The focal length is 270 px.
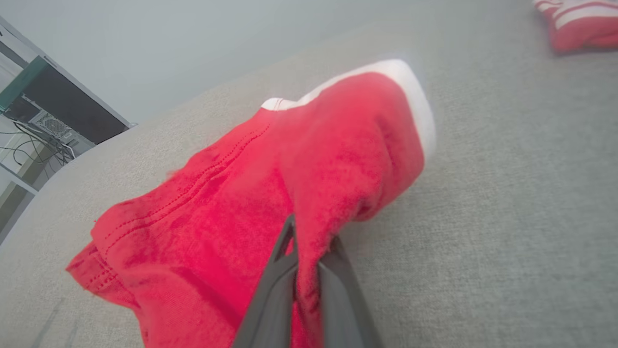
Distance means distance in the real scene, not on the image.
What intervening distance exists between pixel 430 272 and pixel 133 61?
0.825 metres

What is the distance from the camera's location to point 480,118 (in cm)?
16.9

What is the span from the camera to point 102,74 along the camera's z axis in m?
0.698

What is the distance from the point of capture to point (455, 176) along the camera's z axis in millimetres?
156

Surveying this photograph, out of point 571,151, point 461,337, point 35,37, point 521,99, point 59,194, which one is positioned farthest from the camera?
point 35,37

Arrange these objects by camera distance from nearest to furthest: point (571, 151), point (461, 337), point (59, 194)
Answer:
point (461, 337) → point (571, 151) → point (59, 194)

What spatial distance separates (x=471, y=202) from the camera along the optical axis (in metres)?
0.144

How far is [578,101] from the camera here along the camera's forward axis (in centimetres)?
14.8

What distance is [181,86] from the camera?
0.749 metres

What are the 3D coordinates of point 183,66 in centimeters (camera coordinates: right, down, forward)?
(-32.6, -27.6, 70.5)

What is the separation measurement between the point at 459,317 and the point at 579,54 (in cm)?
17.6

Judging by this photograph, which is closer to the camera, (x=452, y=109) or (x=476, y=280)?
(x=476, y=280)

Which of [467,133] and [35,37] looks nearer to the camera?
[467,133]

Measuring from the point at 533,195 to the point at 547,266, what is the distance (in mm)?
36

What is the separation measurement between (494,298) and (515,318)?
11 millimetres

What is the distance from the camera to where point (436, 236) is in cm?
14.2

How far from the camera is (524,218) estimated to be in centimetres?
13.0

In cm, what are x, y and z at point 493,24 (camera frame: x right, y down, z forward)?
(14.2, -11.4, 21.2)

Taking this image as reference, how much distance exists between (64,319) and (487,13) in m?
0.471

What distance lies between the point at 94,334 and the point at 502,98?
0.354 metres

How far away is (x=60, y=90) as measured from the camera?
43.67 inches

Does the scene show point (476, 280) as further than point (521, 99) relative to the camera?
No

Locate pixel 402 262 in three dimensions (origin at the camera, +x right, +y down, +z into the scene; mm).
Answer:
(50, 48, 142)
